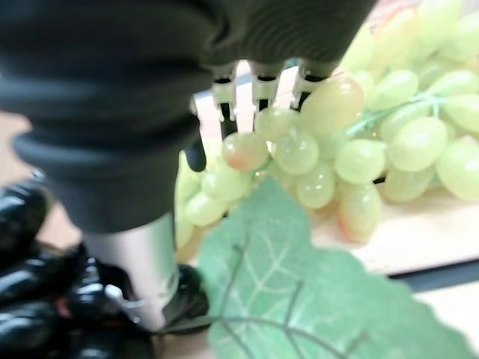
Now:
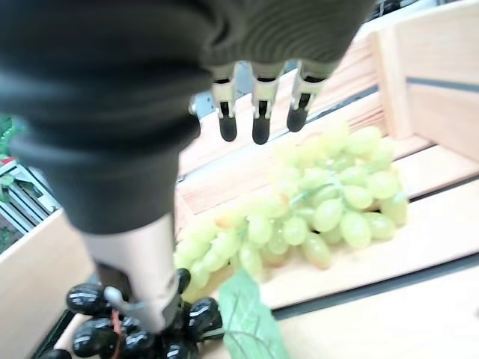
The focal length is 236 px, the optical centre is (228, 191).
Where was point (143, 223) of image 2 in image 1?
on the gripper
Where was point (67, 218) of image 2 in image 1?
on the gripper
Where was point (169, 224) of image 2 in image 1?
on the gripper
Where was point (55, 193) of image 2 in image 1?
on the gripper
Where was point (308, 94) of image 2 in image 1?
on the gripper
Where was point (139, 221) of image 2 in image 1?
on the gripper
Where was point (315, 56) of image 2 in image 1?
on the gripper
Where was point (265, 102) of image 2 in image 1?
on the gripper
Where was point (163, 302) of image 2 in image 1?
on the gripper
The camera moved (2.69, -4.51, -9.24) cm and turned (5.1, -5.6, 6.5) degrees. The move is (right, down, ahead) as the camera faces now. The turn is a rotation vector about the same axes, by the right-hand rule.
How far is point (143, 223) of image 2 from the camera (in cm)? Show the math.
Match in image 1: it moves with the camera, so can't triangulate
Depth by eye ~ 7.3 cm
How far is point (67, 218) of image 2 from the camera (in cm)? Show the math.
Match in image 1: it moves with the camera, so can't triangulate
Depth by eye ~ 7.0 cm
